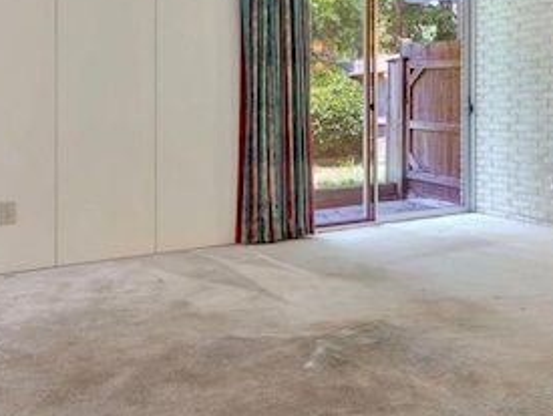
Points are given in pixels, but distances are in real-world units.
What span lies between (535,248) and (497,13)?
240 centimetres

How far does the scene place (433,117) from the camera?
6799 mm

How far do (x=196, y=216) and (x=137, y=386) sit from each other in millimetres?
2313

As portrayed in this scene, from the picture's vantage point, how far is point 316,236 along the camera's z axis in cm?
495

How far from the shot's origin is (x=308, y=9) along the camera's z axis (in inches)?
184

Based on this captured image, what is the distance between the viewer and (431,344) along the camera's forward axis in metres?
2.64

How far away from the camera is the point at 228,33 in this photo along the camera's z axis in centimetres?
451

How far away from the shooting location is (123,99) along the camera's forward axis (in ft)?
13.9

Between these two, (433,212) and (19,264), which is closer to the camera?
(19,264)

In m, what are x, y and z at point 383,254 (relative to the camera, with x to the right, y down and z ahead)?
(0.77, 0.31, 4.31)

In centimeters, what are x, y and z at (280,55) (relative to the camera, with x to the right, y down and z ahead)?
(4, -120, 461)

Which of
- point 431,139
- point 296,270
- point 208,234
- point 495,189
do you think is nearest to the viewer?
point 296,270

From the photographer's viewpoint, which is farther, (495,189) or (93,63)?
(495,189)

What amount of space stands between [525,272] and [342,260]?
118 cm

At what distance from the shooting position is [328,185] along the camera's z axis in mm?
6594

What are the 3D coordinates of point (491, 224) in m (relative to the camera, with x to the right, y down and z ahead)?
(1.94, 0.13, 5.35)

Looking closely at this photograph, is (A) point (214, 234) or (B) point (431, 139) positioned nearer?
(A) point (214, 234)

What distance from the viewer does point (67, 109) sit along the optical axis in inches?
159

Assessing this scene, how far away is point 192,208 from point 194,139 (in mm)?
504

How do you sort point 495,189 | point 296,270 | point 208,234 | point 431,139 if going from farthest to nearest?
point 431,139 → point 495,189 → point 208,234 → point 296,270

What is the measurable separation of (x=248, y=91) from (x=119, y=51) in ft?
3.18

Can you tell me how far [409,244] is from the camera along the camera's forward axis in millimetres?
4614

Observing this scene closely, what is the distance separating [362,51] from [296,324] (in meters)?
3.29
